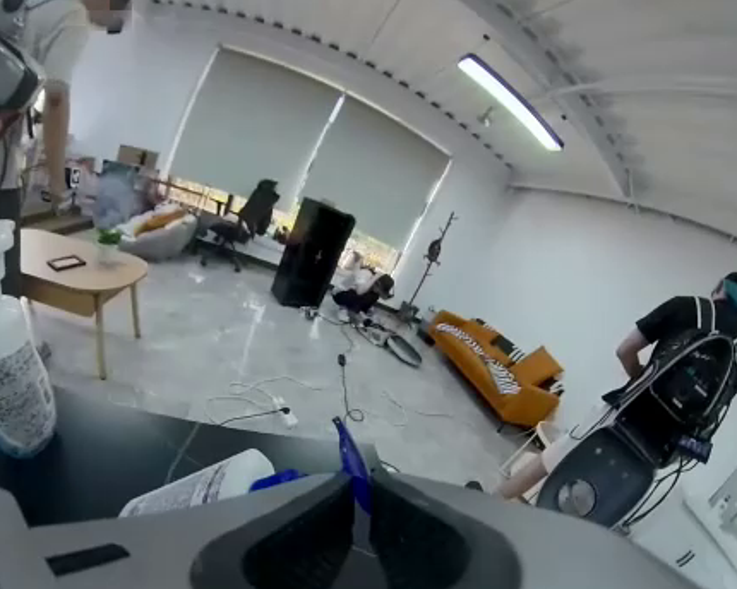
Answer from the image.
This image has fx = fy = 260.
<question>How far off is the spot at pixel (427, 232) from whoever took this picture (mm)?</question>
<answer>3824 millimetres.</answer>
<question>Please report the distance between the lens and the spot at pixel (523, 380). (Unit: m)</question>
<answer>2.396 metres.</answer>
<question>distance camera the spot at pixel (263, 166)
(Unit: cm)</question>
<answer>312.1 centimetres.</answer>
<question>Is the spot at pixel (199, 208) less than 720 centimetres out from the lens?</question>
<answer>Yep.</answer>
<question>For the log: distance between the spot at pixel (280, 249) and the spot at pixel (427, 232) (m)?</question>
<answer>2.098 metres.</answer>
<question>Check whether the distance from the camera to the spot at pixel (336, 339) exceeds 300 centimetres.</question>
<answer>Nope.</answer>
